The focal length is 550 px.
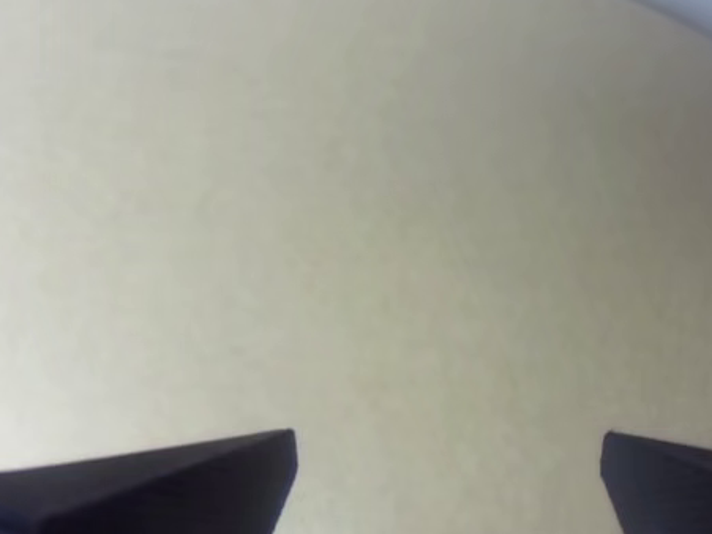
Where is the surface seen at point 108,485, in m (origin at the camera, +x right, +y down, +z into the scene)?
(-0.031, 0.026, 0.058)

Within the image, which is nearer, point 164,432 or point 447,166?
point 164,432

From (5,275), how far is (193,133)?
0.375 ft

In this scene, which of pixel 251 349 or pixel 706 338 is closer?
pixel 251 349

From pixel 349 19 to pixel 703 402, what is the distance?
33.9 cm

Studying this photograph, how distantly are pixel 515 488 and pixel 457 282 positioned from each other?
0.113m

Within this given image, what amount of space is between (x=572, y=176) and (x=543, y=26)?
0.119m

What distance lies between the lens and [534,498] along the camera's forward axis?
0.259m

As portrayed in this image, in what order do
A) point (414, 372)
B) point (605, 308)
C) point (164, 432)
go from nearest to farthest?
point (164, 432) < point (414, 372) < point (605, 308)

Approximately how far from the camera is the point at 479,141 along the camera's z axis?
0.303 metres

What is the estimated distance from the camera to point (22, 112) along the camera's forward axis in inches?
9.27

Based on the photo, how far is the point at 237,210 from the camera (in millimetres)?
255

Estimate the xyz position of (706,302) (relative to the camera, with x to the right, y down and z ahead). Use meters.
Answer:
(0.247, 0.022, 0.329)

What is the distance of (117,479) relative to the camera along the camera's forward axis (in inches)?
2.43

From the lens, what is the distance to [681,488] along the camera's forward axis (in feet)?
0.220

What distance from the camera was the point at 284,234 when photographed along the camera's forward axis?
0.258m

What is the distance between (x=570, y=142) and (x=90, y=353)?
29.8 centimetres

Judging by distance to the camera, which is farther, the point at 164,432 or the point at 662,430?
the point at 662,430

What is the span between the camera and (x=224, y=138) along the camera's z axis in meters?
0.261

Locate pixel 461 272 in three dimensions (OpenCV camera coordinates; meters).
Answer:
(0.055, 0.003, 0.279)

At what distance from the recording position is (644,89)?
36.3cm

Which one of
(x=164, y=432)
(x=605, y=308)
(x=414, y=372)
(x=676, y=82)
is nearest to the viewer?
(x=164, y=432)

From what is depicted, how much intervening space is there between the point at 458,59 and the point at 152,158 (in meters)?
0.188
